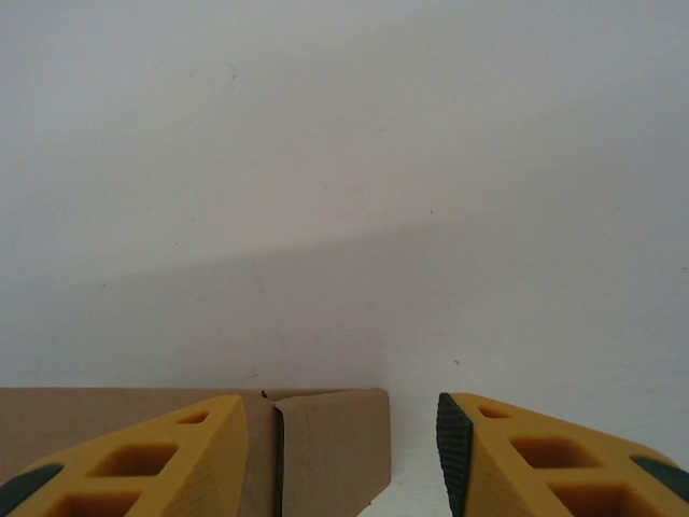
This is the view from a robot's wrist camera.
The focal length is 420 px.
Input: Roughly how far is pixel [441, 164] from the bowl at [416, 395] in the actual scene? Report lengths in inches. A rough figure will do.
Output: not in view
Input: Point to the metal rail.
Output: not visible
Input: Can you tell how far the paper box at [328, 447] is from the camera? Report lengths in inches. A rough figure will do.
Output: around 5 inches
